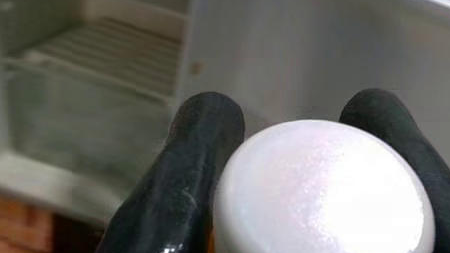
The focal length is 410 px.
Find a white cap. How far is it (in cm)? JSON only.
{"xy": [322, 215], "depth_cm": 5.7}
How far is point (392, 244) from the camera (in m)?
0.055
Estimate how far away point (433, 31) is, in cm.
29.5
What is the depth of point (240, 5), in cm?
38.9
